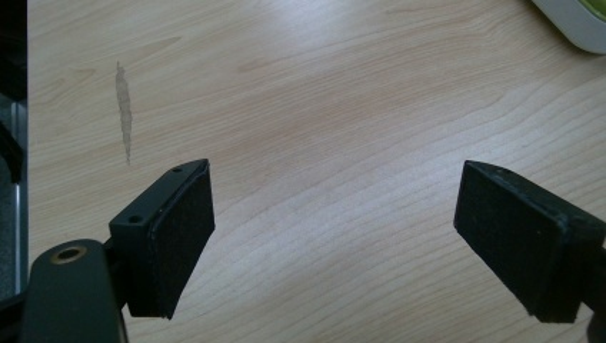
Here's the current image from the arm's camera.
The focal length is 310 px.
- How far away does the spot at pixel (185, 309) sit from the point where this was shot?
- 0.180 m.
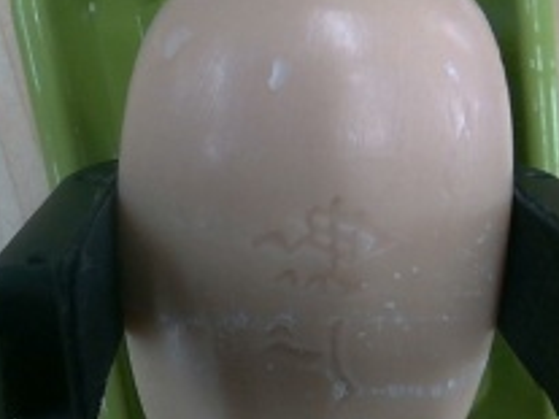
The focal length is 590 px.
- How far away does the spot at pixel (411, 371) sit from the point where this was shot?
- 0.083 m.
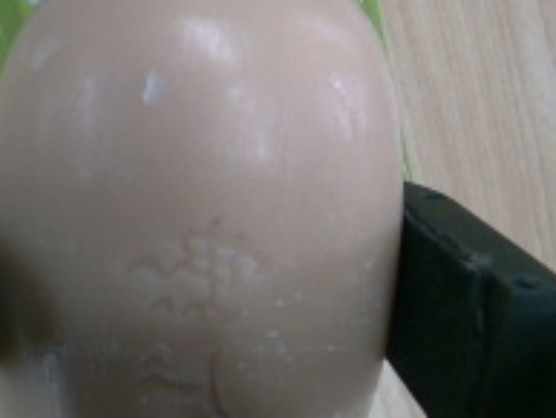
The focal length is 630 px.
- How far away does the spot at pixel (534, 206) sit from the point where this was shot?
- 0.187 m.
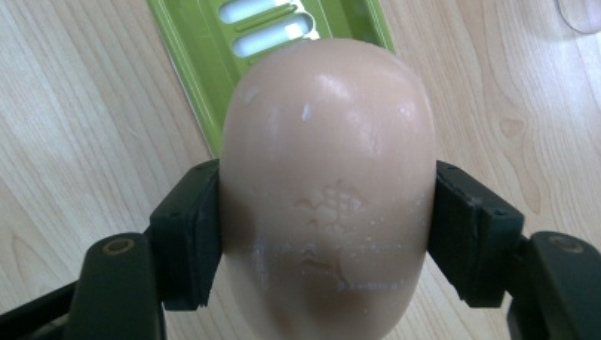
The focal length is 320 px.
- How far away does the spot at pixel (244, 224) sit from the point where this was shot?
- 0.081 m.
